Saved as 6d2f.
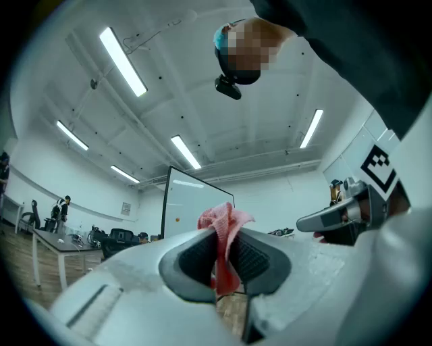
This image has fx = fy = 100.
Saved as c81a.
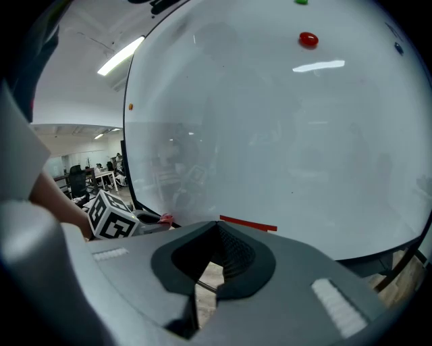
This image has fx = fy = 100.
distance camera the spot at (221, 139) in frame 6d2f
Around 10.1 feet.

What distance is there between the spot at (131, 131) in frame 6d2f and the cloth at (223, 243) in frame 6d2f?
Best guess: 10.7 feet.

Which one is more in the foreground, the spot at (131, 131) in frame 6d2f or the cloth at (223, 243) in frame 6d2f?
The cloth at (223, 243) in frame 6d2f sits closer.

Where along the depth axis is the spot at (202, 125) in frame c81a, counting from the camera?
About 0.6 feet from the camera.

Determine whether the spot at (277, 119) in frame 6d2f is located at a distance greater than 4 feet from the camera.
yes

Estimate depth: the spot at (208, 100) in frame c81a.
The camera is 0.5 feet from the spot at (208, 100) in frame c81a.

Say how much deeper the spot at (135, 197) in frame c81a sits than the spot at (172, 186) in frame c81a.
Something like 0.6 feet.

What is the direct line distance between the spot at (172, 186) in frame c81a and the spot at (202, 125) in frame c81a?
Best guess: 0.6 feet.

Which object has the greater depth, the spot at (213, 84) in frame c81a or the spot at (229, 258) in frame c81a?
The more distant is the spot at (213, 84) in frame c81a.

